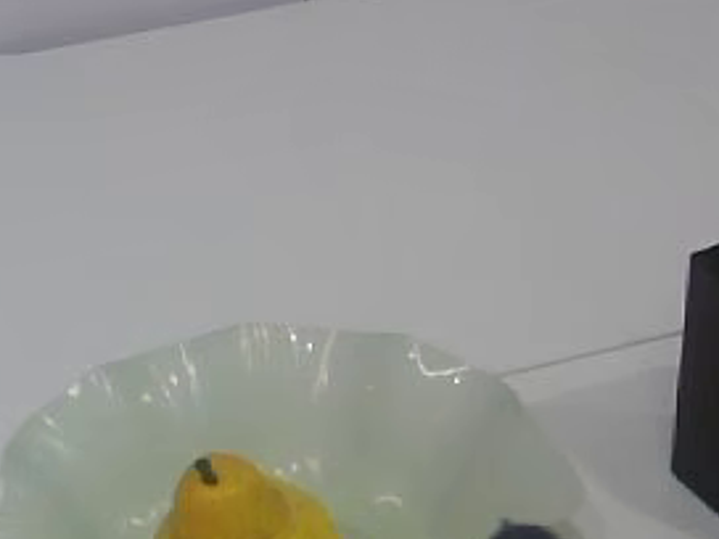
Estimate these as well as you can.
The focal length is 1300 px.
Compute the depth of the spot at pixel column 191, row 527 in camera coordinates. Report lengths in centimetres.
43.1
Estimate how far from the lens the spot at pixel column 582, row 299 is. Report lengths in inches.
26.9
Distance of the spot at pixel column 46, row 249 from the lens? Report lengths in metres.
0.759
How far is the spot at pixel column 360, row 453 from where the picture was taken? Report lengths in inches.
21.7
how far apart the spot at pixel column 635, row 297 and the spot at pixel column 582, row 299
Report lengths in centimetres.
2.6
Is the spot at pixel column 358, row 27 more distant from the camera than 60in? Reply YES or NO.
NO
